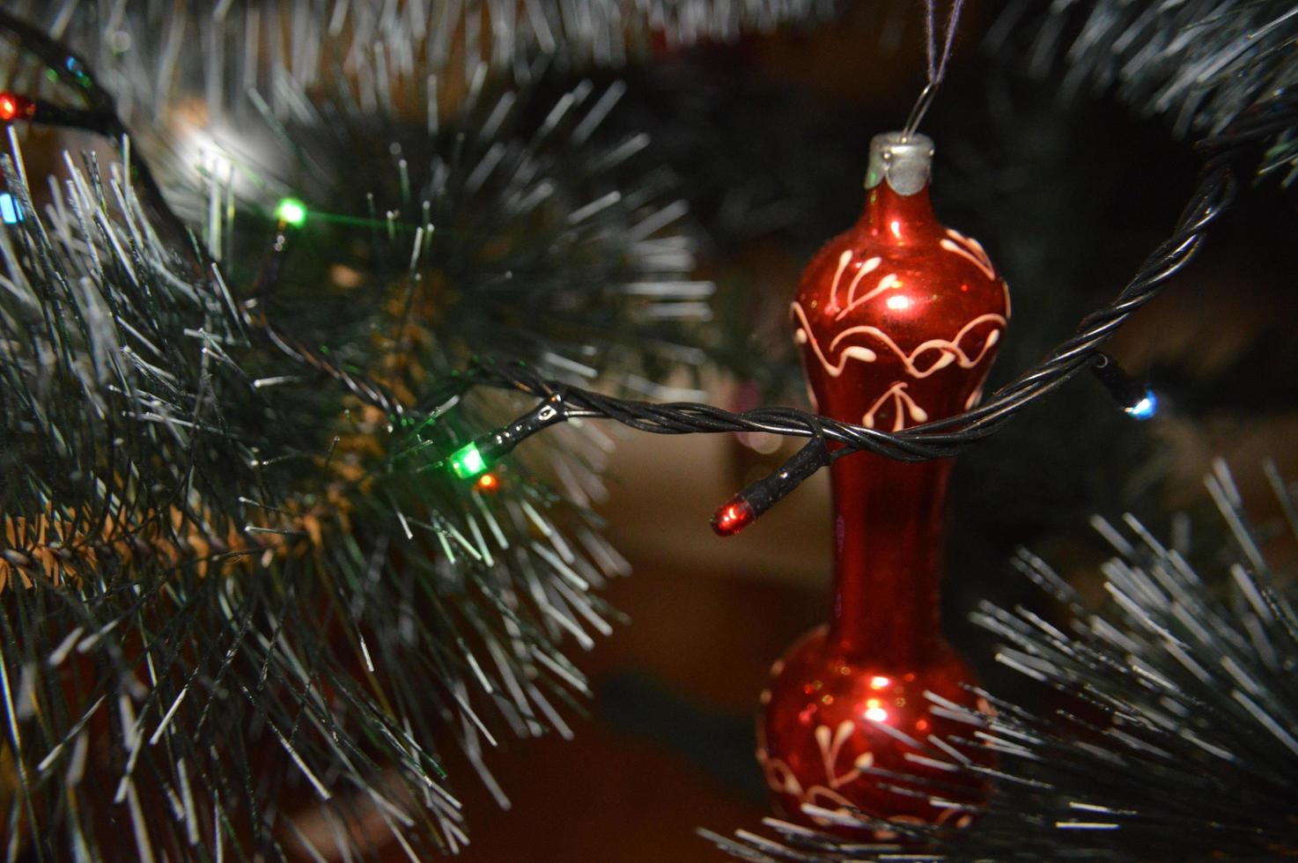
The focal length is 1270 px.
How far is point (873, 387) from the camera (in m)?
0.18
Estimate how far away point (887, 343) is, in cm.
17.3
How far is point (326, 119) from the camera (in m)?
0.26
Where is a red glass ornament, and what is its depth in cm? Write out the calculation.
Position in the image: (888, 512)
Opposite edges: (851, 802), (919, 137)
Size in the image = sqrt((919 - 851)^2 + (802 - 137)^2) = 668 px
True size ≈ 10.0 cm
Depth = focal length * true size / size in the image = 1270 * 10.0 / 668 = 19.0 cm
